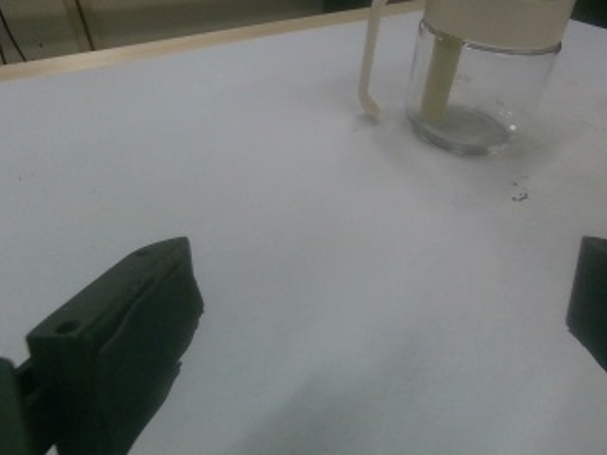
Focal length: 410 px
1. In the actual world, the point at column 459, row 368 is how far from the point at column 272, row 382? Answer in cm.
7.0cm
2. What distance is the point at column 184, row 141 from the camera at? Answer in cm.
26.4cm
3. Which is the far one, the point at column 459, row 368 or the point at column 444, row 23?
the point at column 444, row 23
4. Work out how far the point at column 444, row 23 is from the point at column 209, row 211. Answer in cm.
16.3cm
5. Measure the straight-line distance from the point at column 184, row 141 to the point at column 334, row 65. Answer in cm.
16.9cm
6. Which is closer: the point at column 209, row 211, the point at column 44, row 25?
the point at column 209, row 211
